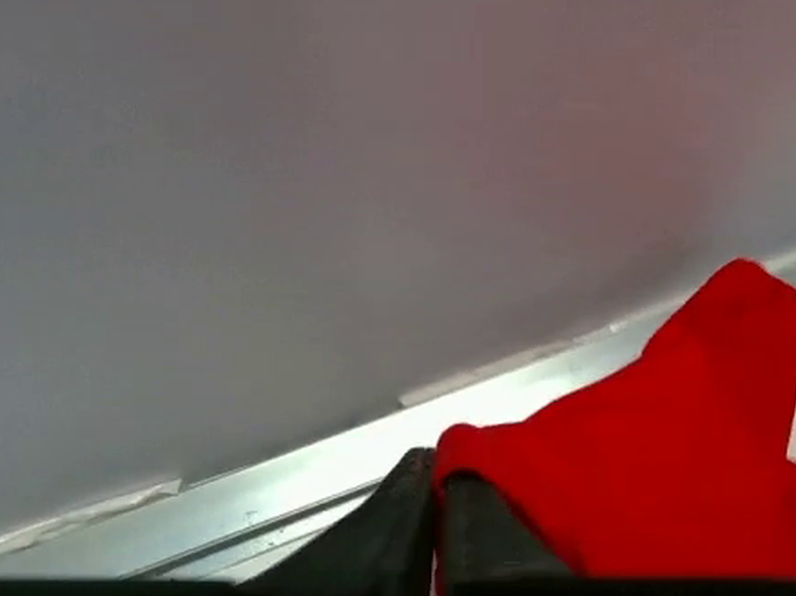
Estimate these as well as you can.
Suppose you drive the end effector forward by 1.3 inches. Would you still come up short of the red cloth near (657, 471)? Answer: No
